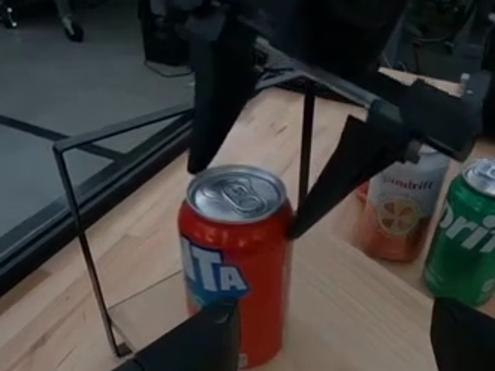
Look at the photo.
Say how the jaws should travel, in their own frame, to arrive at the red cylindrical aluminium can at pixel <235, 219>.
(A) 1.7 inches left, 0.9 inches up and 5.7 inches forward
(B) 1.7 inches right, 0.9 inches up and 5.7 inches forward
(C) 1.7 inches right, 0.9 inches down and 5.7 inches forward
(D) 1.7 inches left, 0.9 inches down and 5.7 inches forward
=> D
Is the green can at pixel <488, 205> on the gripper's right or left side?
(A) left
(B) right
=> B
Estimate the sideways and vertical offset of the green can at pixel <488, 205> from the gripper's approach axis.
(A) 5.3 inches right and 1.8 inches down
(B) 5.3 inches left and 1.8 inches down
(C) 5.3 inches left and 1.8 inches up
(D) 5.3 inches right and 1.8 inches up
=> A
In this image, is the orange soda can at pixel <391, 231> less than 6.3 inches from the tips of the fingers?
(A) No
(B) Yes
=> A
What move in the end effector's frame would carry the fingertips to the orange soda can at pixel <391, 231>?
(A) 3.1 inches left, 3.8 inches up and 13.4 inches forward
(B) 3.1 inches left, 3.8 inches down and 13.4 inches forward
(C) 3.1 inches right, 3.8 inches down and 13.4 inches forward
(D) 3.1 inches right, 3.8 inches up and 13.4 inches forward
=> C
